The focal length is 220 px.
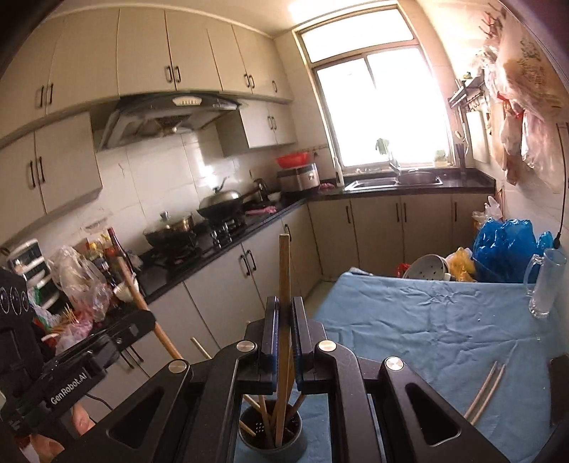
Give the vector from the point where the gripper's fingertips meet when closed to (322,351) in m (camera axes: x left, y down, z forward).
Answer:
(-0.015, 0.005, -0.053)

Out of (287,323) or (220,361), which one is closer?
(220,361)

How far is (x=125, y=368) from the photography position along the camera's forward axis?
615mm

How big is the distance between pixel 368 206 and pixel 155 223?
55.86 inches

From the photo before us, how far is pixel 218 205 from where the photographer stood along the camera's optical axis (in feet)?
4.134

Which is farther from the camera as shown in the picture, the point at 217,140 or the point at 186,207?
the point at 217,140

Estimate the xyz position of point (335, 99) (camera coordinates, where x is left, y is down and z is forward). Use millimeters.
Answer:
(-541, -1431, 1758)

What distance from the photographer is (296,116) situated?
1952mm

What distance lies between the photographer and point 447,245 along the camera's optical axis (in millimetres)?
1170

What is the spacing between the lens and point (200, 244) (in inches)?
45.89

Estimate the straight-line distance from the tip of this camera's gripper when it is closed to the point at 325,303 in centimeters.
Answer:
46.2

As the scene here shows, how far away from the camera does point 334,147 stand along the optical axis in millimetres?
1967

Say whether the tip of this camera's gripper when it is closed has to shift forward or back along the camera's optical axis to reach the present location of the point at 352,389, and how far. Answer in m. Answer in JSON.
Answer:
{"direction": "back", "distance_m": 0.074}

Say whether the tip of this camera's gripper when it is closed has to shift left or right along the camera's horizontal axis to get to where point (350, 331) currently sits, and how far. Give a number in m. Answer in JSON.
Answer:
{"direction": "right", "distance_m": 0.156}

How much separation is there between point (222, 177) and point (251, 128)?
18.50 inches

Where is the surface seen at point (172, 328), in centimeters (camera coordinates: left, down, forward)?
(46.6, 35.9, 81.5)

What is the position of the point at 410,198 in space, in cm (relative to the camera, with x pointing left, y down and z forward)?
(-85.6, -30.9, 122.9)

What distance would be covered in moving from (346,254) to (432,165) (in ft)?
3.706

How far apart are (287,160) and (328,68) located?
111.5 cm

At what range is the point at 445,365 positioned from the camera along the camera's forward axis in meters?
0.271

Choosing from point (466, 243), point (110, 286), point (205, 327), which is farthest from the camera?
point (466, 243)

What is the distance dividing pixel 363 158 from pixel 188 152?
1.571 metres

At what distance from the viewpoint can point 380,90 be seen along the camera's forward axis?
1.458 metres

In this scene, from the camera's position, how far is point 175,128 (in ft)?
3.657

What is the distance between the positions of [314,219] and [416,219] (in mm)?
797

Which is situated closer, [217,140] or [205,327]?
[205,327]

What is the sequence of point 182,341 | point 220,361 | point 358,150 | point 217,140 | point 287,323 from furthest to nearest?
point 358,150 > point 217,140 > point 182,341 > point 287,323 > point 220,361
